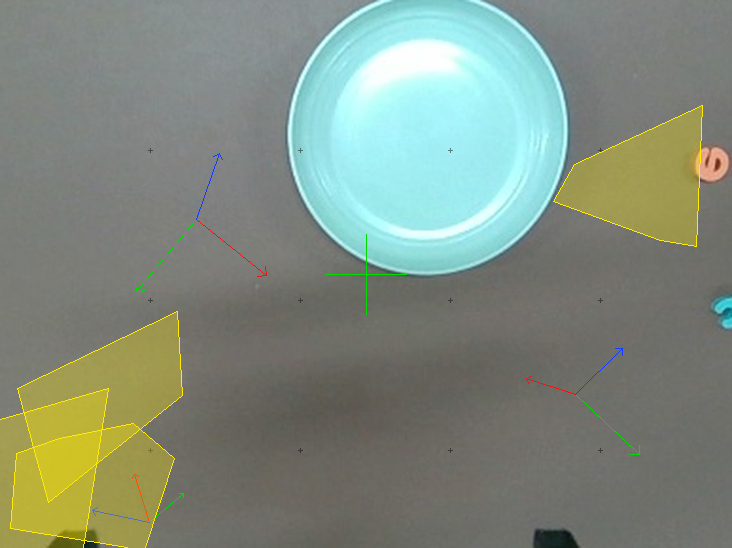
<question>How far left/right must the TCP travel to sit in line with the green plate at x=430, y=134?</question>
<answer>57 mm to the right.</answer>
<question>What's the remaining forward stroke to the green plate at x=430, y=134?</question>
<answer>~382 mm.</answer>
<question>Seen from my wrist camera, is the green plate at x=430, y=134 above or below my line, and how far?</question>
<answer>127 mm up.</answer>
